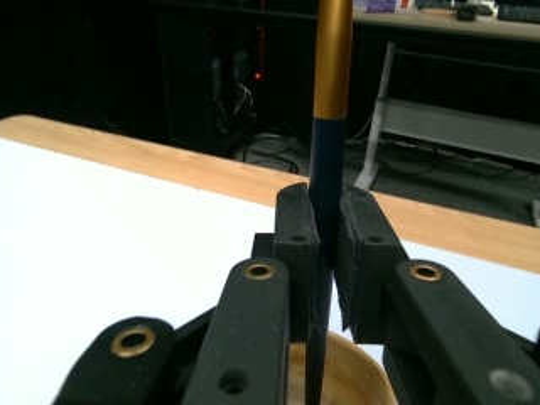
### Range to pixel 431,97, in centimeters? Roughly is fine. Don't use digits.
One hundred forty-seven centimetres

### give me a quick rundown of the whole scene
A black two-finger gripper holds a thin dark blue and gold rod upright above a round wooden object on a white surface with a light wood edge. Behind the table it's dark, with loose cables and a small red light. There's another desk with a grey metal frame at the upper right.

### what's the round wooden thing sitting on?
the white tabletop surface

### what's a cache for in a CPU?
It keeps recently used data close to the processor so it can be read faster than from main memory.

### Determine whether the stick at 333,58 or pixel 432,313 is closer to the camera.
Pixel 432,313

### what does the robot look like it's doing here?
gripping and moving a thin rod

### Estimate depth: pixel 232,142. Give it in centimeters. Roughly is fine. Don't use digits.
One hundred eighty-three centimetres

